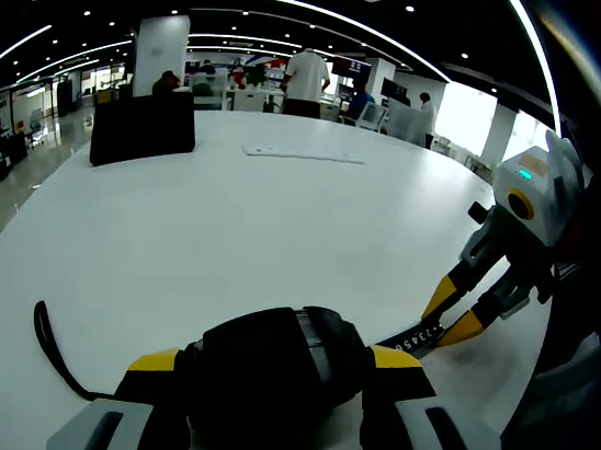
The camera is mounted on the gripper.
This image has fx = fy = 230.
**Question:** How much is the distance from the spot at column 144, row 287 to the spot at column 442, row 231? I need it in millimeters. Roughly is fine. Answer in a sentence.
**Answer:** The distance is about 439 mm.

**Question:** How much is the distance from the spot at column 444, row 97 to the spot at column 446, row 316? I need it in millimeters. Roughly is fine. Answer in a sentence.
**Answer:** The distance is about 6627 mm.

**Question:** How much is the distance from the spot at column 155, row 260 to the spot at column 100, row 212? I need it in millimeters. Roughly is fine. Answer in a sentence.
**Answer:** The distance is about 130 mm.

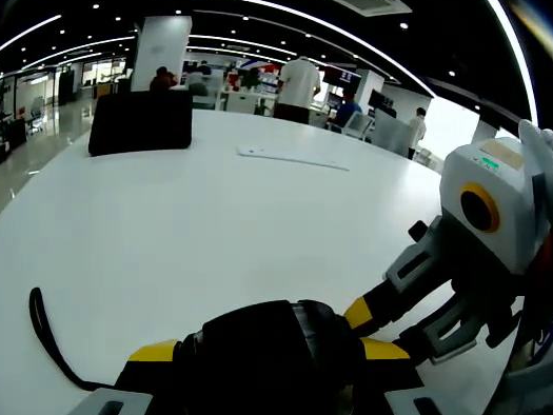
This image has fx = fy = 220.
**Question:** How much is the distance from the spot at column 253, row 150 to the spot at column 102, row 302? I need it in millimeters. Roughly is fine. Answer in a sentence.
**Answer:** The distance is about 439 mm.

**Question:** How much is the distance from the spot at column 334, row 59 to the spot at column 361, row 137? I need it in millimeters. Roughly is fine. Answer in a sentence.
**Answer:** The distance is about 4600 mm.

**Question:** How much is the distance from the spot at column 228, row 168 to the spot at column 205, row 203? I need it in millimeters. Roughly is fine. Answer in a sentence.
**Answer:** The distance is about 129 mm.

